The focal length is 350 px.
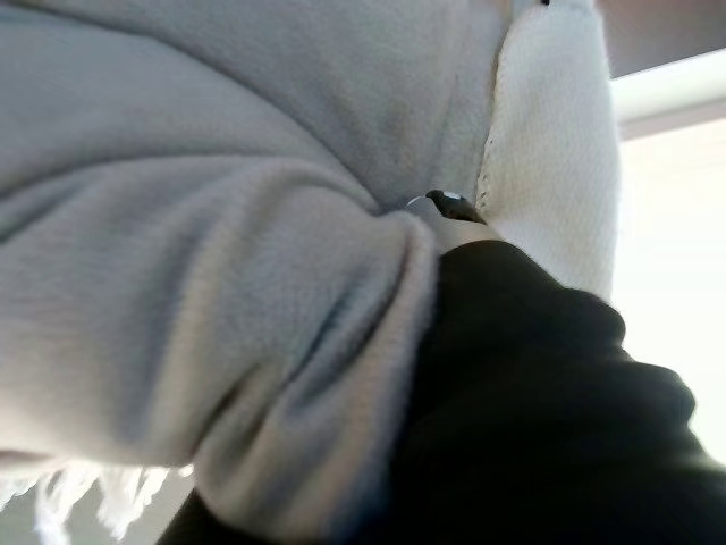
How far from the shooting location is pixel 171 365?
1.97 inches
